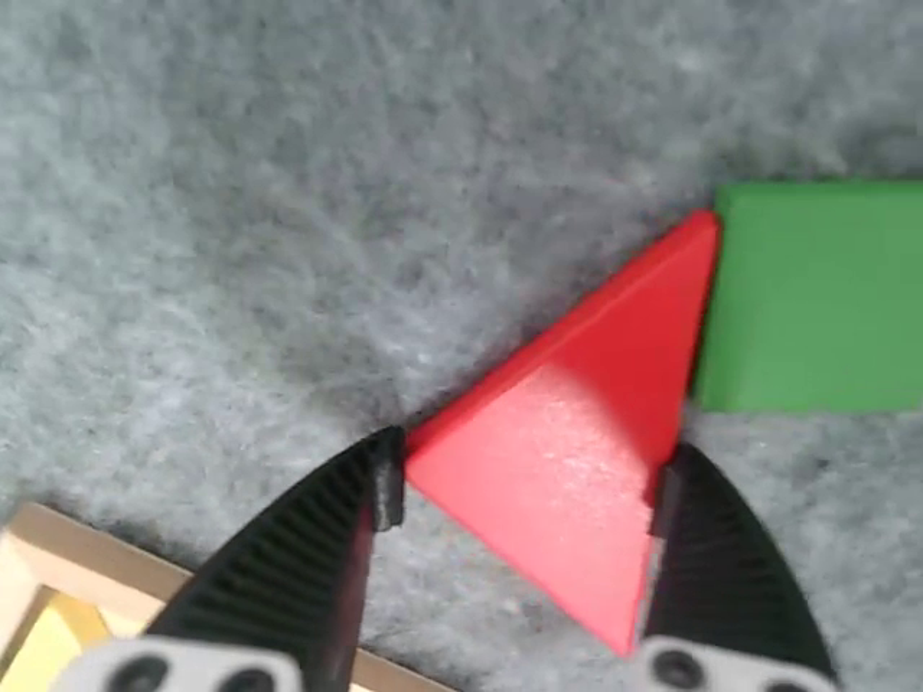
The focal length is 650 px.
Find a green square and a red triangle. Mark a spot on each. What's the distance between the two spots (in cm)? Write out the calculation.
Green square: at (815, 296), depth ≈ 9.5 cm
Red triangle: at (577, 434), depth ≈ 10.7 cm
Difference across the image ≈ 3.9 cm
Depth difference = 10.7 - 9.5 = 1.2 cm
Straight-line distance = sqrt(difference across the image^2 + depth difference^2) = sqrt(3.9^2 + 1.2^2) = 4.1 cm
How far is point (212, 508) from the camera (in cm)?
13.3
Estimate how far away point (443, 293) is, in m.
0.107
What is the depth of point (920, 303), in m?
0.094
